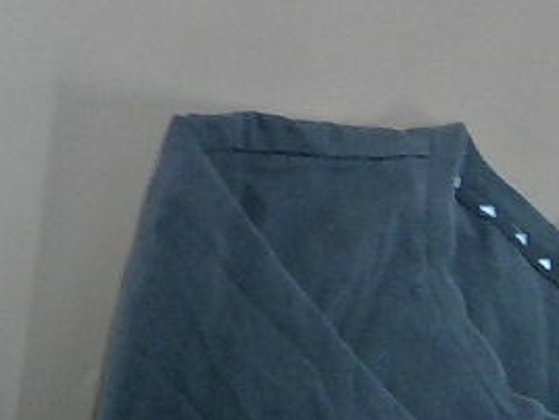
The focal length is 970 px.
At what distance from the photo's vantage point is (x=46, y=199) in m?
0.31

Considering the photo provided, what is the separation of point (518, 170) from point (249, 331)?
19.2cm

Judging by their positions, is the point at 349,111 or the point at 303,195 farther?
the point at 349,111

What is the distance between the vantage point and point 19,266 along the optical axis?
0.996 ft

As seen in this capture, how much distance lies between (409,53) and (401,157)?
0.244ft

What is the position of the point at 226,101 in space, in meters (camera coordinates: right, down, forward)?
(-0.021, -0.042, 0.376)

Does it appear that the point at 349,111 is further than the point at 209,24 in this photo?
Yes

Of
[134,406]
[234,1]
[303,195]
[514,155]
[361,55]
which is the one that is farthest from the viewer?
[514,155]

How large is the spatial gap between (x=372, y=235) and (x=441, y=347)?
5.4cm

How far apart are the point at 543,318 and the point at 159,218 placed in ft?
0.65

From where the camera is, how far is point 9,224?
0.996 ft

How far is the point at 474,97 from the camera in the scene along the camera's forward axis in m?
0.46

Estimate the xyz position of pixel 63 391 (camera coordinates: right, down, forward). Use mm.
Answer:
(-68, 57, 306)

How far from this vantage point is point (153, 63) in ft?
1.18

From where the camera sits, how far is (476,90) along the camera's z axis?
464 mm

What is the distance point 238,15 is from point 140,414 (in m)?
0.17

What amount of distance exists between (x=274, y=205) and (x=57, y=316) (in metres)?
0.09

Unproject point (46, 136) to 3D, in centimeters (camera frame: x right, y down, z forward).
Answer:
(-7.7, -2.4, 31.9)

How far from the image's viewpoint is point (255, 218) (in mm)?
357

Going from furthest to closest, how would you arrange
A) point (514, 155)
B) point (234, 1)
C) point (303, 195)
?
point (514, 155), point (234, 1), point (303, 195)

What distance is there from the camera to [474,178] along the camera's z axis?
1.382 feet

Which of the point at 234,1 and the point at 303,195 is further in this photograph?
the point at 234,1

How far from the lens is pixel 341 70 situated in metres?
0.42
